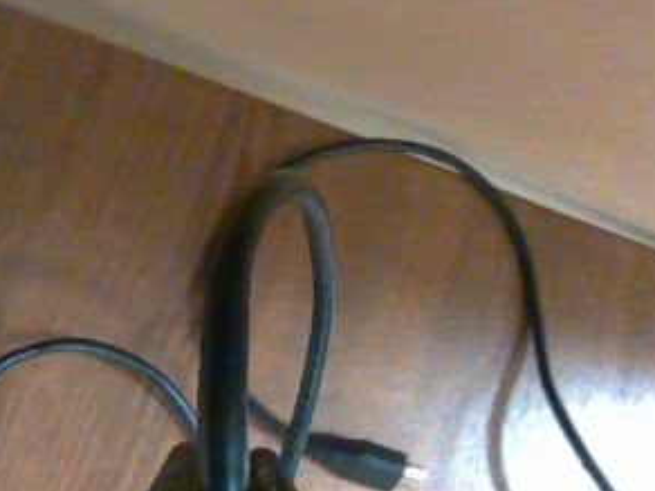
[request] please estimate depth for the point at [241, 102]
[millimeters]
[reply] 353
[request] What is the Euclidean distance between the point at [108, 449] and the point at [45, 471]? [millimeters]
[reply] 28
[request] How far does the camera sit from the point at [45, 471]? [millimeters]
[reply] 306
[request] Find the depth of the point at [108, 449]. [millimeters]
[reply] 313
[request] the camera and the point at [330, 214] less than 200 millimetres apart?
[reply] No
[request] What's the range from the camera to the point at [355, 270]? [millimeters]
[reply] 351
